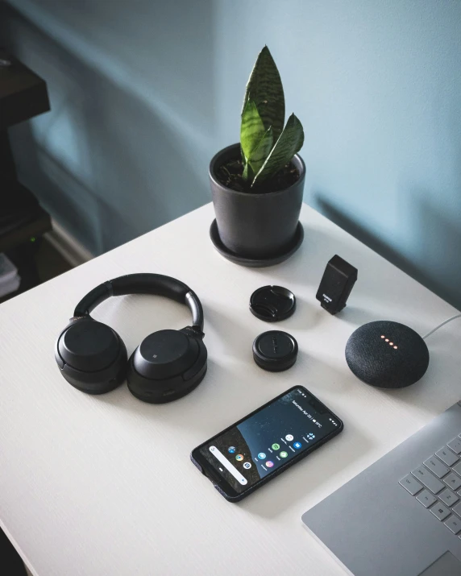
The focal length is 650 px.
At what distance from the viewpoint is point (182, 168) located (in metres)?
1.28

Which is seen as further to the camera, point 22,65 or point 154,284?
point 22,65

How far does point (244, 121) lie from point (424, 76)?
22 cm

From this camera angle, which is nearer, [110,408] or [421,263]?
[110,408]

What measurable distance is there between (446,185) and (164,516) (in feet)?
1.69

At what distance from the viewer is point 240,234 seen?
0.85 meters

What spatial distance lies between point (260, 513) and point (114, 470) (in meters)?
0.15

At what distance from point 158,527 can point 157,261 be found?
0.38 metres

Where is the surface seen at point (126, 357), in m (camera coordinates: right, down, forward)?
(-0.12, 0.08, 0.73)

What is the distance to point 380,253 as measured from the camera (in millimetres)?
959

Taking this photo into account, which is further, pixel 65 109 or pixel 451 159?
pixel 65 109

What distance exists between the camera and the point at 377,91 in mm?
828

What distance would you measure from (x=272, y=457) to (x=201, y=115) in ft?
2.29

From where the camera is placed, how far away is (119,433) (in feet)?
2.26

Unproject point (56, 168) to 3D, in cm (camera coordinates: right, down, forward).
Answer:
(-48, -32, 177)

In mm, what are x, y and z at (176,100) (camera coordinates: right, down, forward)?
(-98, -345, 1191)

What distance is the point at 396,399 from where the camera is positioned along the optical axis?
0.73 meters

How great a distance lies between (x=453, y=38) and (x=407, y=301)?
0.32 metres

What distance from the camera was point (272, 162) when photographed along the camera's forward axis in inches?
30.6

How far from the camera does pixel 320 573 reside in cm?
59

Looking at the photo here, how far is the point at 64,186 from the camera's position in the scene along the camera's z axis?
5.81 ft

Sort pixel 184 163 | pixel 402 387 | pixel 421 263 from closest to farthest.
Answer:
1. pixel 402 387
2. pixel 421 263
3. pixel 184 163

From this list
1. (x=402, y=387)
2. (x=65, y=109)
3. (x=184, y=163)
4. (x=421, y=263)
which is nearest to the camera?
(x=402, y=387)
